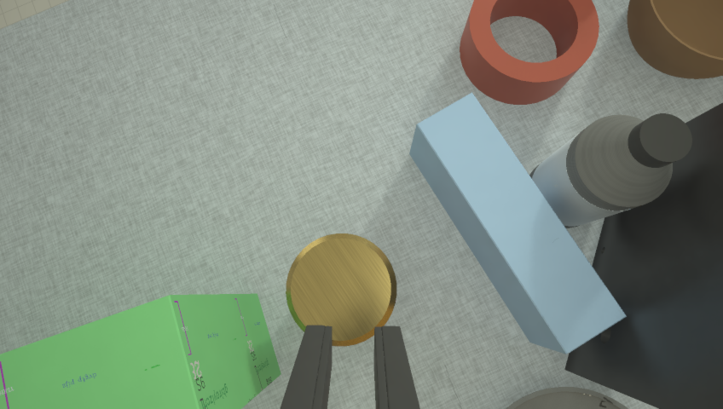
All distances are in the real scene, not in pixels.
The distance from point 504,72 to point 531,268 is 17.1cm.
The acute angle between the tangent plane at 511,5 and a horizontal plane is 90°.
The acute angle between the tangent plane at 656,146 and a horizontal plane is 0°.
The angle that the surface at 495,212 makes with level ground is 0°.
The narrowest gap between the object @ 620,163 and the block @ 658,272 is 0.9cm.
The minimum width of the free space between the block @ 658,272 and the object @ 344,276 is 15.8cm.
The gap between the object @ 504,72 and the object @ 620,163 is 5.6cm.
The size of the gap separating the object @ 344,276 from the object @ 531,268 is 7.4cm.
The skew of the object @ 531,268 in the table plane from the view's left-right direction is 59°.
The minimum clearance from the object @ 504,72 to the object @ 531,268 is 4.5cm.
